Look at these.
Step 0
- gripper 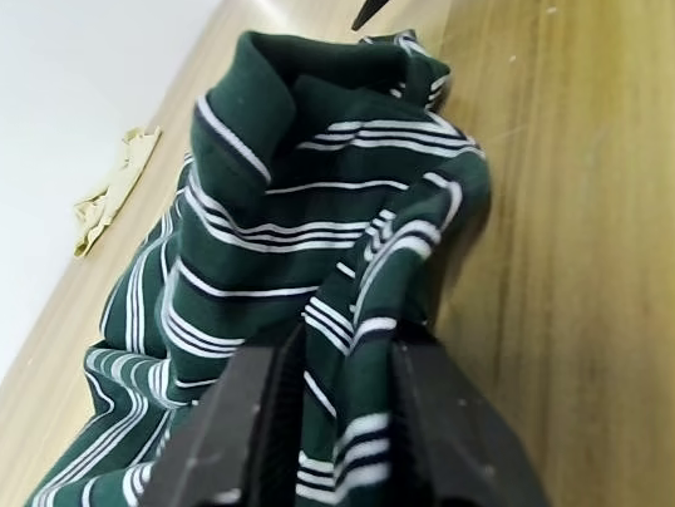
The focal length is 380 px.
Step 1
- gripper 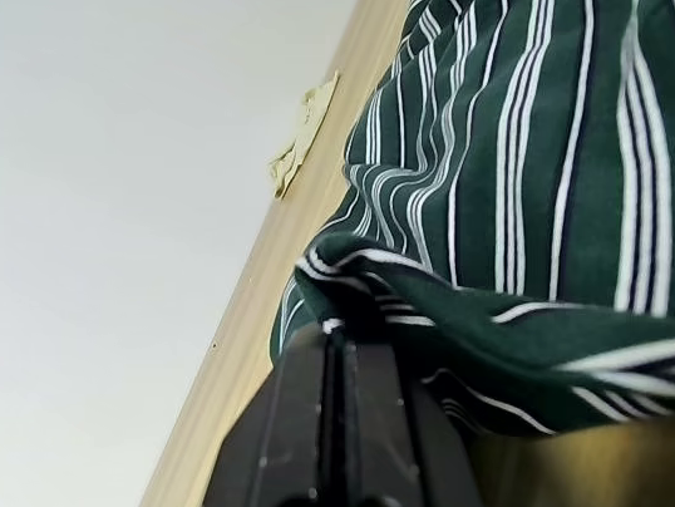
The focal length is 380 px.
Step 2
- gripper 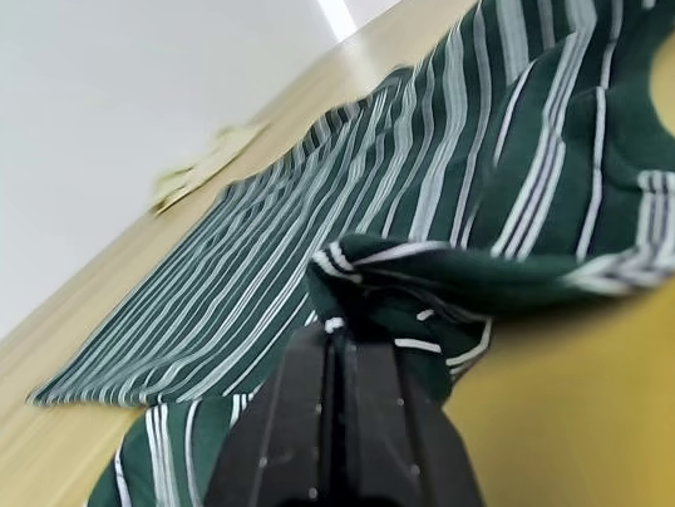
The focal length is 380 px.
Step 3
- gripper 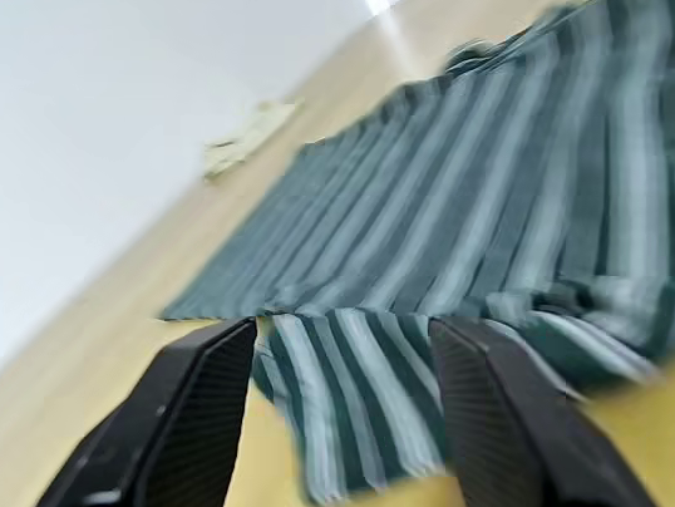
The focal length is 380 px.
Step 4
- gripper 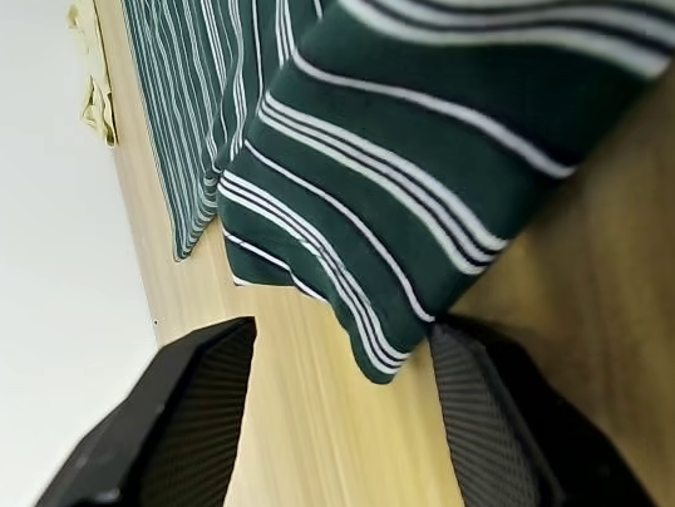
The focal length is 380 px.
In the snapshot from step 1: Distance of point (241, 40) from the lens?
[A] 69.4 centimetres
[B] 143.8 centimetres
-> A
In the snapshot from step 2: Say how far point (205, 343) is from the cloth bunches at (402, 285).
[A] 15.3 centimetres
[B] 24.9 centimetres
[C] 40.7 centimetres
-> A
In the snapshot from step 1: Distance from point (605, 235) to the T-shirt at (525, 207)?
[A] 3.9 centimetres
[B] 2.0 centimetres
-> B
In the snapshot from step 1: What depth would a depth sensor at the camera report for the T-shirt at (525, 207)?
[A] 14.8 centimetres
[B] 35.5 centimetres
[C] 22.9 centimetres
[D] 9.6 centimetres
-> D
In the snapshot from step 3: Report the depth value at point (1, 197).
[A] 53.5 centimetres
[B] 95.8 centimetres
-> A
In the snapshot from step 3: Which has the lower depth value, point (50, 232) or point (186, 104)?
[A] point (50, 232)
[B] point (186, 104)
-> A
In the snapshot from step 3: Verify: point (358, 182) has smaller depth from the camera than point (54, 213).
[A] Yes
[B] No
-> A
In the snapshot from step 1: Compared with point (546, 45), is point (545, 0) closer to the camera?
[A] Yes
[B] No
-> B
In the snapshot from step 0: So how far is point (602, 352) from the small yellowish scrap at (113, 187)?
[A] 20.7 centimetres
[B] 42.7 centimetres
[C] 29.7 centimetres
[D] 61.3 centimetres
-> D
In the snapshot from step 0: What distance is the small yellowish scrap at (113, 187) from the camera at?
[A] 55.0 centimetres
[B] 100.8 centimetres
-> A
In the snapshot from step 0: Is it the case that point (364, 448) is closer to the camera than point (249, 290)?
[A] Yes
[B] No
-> A
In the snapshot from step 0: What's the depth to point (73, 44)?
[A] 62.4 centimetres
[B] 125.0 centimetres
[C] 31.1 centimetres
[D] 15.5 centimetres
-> A
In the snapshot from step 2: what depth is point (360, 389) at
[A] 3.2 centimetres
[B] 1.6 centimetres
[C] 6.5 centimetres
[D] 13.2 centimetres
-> C
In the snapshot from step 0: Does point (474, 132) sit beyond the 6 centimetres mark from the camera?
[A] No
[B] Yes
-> B
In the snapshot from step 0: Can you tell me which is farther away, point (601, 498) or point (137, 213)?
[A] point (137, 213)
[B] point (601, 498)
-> A
